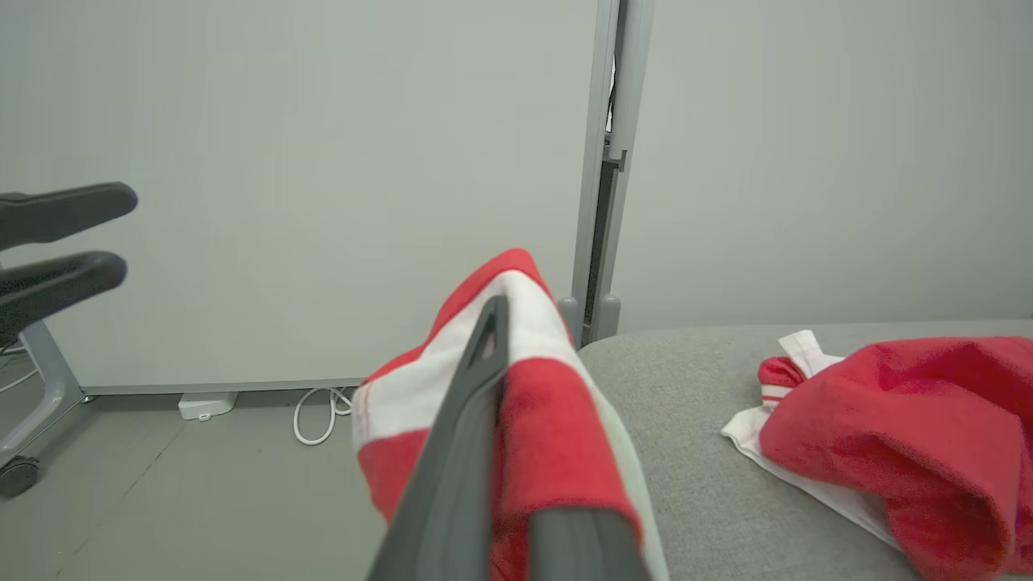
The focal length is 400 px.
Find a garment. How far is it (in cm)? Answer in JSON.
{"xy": [898, 428], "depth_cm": 18.7}
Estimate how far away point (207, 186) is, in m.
0.579
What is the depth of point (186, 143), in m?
0.550
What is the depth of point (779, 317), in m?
0.797
